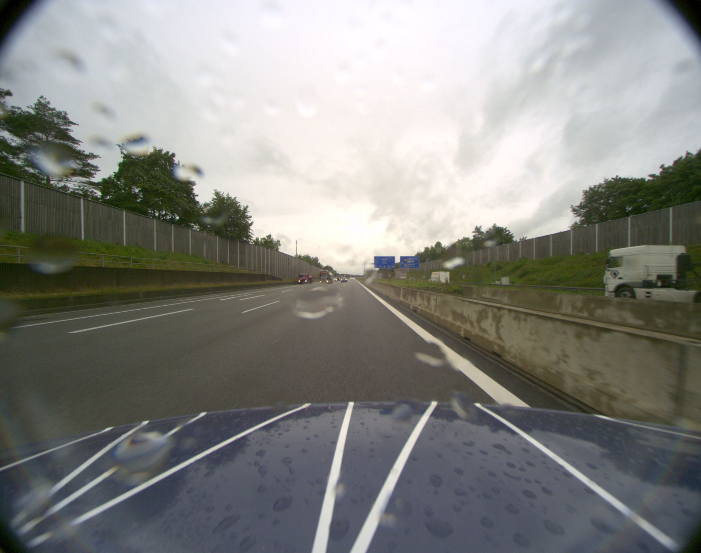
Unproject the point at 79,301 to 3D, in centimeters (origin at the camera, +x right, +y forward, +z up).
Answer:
(-1743, 1573, -143)

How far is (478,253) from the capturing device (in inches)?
2700

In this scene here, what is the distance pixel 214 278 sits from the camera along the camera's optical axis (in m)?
33.2

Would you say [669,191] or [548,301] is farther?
[669,191]

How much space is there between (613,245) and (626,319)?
3709 centimetres

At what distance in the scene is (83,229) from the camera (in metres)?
22.2

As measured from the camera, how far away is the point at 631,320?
596cm

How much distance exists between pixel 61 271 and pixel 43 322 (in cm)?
679

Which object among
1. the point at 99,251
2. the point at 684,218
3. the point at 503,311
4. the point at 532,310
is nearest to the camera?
the point at 532,310

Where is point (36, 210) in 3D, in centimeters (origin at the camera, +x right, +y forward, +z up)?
(-2427, 1892, 529)

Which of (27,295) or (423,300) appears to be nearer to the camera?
(423,300)

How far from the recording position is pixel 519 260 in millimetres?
48689

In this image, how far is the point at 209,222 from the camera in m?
43.5

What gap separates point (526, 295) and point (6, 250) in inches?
1131

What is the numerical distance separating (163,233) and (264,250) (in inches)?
1049

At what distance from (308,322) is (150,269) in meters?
23.6

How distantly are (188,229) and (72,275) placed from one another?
69.6 ft

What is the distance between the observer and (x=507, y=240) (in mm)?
61355

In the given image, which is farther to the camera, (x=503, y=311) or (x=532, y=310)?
(x=503, y=311)

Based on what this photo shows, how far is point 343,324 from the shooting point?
8.76 m

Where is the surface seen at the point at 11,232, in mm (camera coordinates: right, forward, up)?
(-23497, 16988, 3190)

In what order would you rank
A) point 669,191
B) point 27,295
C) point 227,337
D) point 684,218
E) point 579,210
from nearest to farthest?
point 227,337
point 27,295
point 684,218
point 669,191
point 579,210

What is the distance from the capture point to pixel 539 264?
40.9 m
